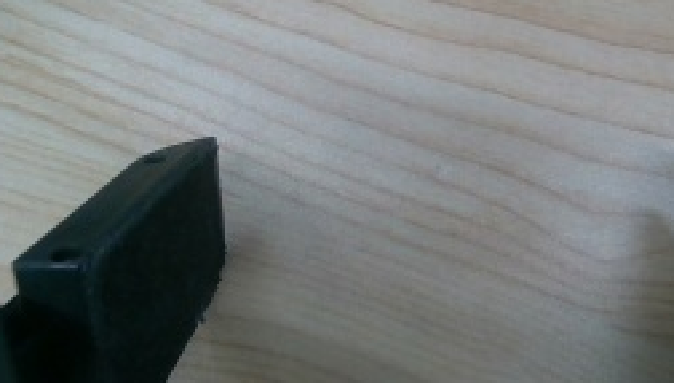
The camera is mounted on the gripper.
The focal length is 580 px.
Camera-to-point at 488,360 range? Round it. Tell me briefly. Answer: Looks like 4 inches.
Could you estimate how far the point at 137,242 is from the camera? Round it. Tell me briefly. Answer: Approximately 3 inches.
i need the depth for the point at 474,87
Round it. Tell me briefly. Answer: Approximately 5 inches.
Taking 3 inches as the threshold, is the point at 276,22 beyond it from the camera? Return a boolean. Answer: True
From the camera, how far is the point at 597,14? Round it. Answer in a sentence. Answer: Its depth is about 5 inches.
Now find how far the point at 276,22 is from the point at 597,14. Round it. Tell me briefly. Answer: approx 3 inches
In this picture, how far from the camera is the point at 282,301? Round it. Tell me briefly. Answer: 4 inches, roughly.
